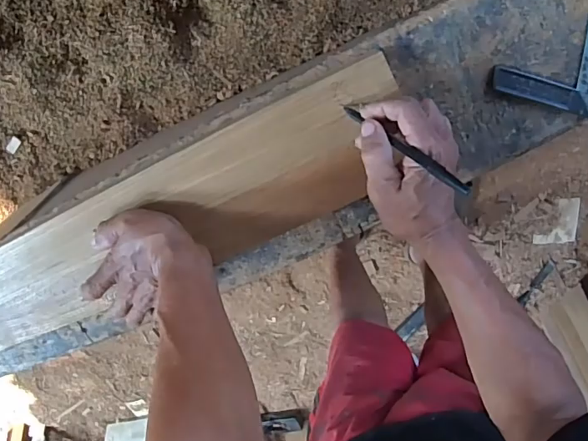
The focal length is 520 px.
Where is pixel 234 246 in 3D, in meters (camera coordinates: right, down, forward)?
(-0.064, 0.029, 0.554)

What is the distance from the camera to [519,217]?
1225mm

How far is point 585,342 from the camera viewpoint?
121.4 cm

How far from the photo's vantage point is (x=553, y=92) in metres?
0.489

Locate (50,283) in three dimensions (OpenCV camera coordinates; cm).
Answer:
(-27.9, 7.8, 54.7)

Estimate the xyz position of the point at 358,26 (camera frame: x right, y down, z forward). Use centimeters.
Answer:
(12.5, -35.4, 90.0)

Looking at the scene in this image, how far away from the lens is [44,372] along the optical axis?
1.535 metres

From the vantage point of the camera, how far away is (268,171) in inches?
19.32

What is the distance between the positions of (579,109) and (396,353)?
469 mm

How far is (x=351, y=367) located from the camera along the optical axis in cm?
76.2

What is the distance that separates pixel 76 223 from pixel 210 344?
0.234 m

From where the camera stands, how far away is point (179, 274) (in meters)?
0.441

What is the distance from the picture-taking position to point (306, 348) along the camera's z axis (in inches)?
54.60

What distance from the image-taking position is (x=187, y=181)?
0.496 metres
